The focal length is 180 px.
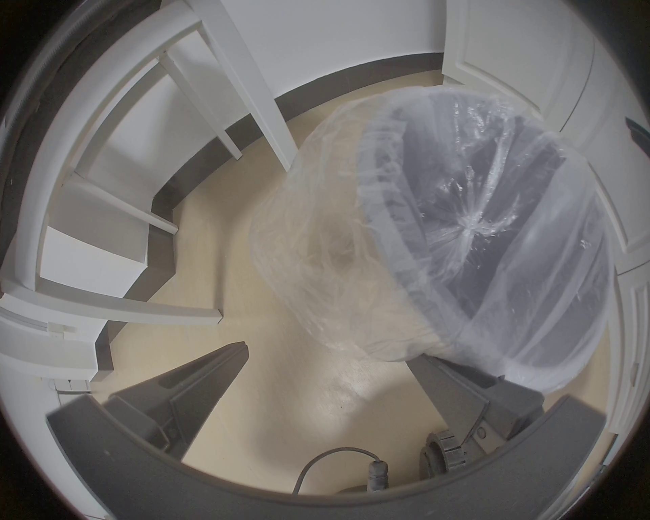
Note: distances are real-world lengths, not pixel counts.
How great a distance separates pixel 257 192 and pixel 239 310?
295 millimetres

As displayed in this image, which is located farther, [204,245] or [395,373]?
[204,245]

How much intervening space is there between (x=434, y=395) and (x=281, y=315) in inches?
11.68

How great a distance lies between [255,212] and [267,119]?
275mm

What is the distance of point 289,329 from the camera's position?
311mm

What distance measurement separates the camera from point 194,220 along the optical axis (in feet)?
1.52

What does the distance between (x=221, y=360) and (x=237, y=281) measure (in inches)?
12.96

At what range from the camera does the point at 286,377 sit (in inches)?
11.26

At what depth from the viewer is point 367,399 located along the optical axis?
0.805 feet

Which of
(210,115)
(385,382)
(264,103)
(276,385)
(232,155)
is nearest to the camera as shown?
(264,103)

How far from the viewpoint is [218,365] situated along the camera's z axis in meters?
0.07

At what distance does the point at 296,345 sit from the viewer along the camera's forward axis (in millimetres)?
299

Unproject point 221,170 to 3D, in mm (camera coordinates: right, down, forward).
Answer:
(-350, -305, 500)

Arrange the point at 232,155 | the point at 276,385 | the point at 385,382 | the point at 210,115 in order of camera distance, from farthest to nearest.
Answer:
the point at 232,155, the point at 210,115, the point at 276,385, the point at 385,382

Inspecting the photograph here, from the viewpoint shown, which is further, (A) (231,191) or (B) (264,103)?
(A) (231,191)

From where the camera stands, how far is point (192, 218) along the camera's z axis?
0.47 metres

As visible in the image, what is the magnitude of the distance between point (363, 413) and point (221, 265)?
1.428ft

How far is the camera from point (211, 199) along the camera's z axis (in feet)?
1.54

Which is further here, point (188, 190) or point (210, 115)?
point (188, 190)

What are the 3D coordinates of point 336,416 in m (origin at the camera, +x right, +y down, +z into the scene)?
(0.021, 0.281, 0.246)

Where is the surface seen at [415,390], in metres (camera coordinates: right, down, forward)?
(0.154, 0.221, 0.232)

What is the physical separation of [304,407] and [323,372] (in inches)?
3.33

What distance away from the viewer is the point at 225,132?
39.8 centimetres
